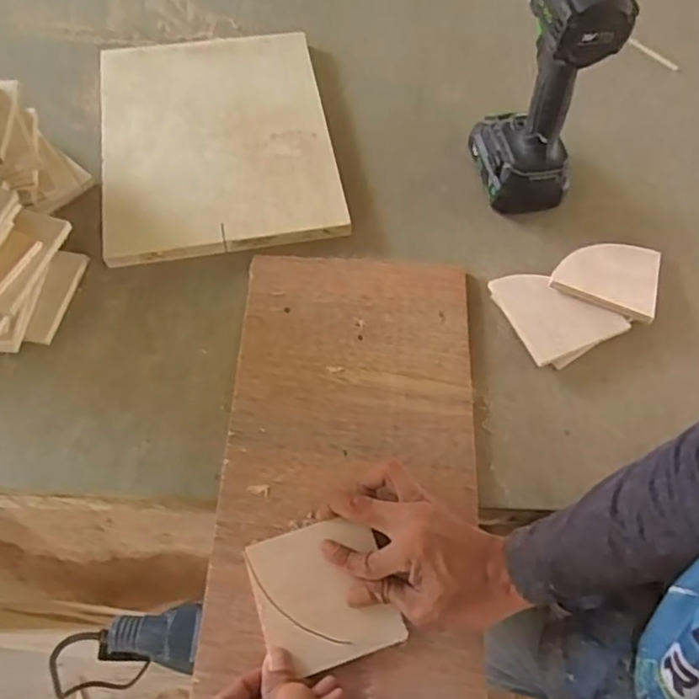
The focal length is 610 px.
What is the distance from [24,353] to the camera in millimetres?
557

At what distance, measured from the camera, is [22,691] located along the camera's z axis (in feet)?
3.357

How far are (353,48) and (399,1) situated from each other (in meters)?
0.083

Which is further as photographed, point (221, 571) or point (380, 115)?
point (380, 115)

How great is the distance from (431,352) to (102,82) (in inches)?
20.11

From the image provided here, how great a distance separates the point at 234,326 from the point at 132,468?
0.159 m

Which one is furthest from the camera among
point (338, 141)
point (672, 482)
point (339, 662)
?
point (338, 141)

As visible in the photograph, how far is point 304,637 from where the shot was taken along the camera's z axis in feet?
1.463

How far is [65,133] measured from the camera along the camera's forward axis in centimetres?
69.4

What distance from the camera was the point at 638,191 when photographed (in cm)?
68.9

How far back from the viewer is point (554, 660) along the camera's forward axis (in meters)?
0.439

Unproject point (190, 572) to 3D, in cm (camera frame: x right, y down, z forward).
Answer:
(-29.5, 41.5, 113.7)

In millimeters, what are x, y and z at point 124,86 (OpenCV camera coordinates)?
(-263, -307, 712)

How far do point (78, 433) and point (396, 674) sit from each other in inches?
12.78

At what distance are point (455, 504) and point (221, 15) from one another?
68.9cm

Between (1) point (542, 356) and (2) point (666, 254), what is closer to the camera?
(1) point (542, 356)

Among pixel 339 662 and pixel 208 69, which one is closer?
pixel 339 662

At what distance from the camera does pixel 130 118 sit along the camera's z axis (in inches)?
27.06

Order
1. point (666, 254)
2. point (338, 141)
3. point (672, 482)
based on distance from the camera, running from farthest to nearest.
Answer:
point (338, 141), point (666, 254), point (672, 482)

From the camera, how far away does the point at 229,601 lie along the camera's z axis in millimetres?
463

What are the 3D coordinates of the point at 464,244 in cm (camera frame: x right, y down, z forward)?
(12.1, -11.0, 64.1)

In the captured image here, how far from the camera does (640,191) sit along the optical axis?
0.689 meters

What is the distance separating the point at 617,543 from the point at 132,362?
16.69 inches
